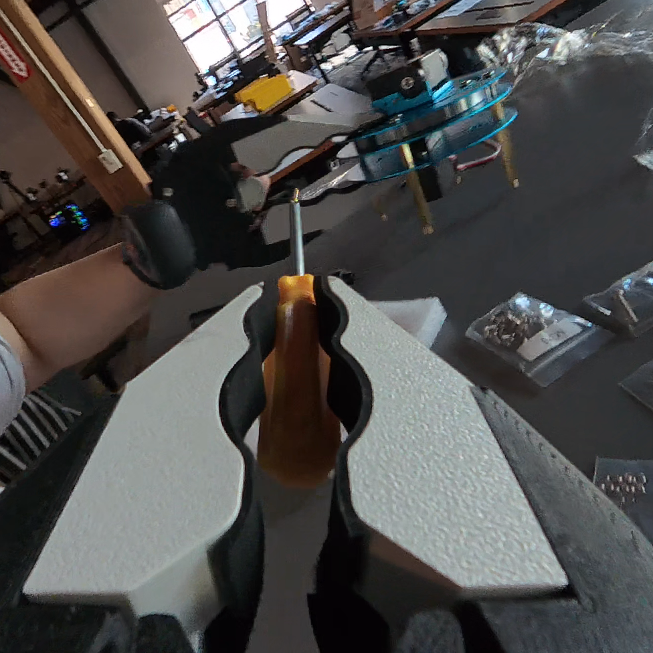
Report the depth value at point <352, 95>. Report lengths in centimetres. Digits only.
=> 245.2
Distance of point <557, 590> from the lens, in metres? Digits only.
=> 0.065
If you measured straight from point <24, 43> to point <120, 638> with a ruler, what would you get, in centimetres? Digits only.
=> 374.1
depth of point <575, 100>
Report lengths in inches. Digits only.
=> 17.7
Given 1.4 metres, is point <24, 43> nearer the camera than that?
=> No.
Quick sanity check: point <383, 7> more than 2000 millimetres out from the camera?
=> Yes.
